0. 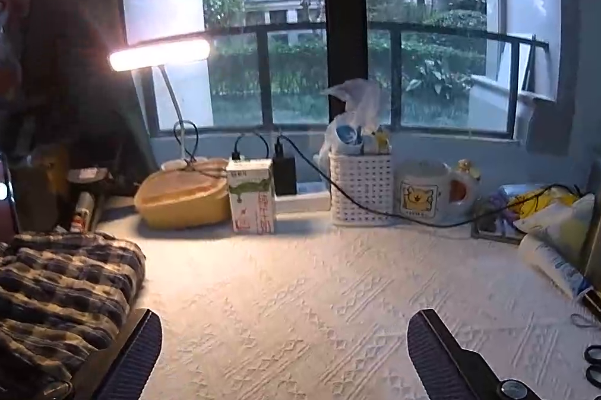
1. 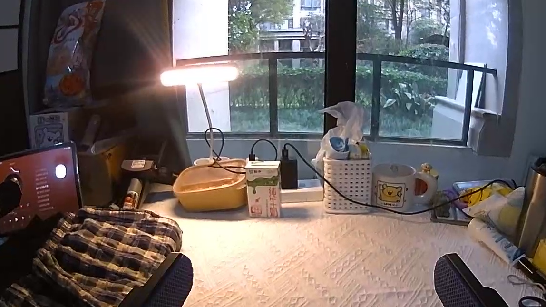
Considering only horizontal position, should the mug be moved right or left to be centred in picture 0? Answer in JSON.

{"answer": "left"}

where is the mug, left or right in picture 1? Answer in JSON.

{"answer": "right"}

